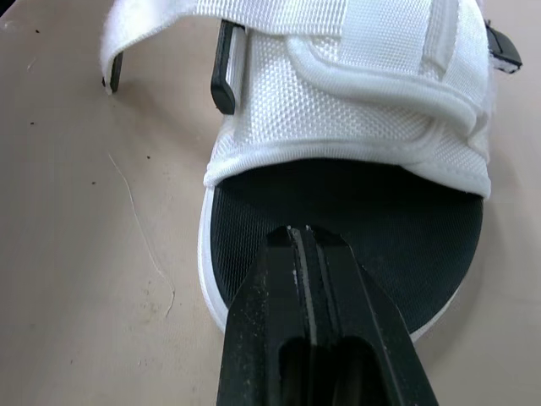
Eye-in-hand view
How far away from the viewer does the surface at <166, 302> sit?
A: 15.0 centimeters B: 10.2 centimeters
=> B
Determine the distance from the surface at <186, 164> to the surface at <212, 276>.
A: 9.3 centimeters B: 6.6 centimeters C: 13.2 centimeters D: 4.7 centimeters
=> D
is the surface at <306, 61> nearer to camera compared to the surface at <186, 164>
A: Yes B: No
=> A
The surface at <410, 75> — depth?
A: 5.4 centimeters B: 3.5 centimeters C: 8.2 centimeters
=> C
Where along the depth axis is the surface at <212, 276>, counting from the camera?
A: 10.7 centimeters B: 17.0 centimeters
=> A
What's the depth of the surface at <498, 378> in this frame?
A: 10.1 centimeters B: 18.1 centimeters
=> A
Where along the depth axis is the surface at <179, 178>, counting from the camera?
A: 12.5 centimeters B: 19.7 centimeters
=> A
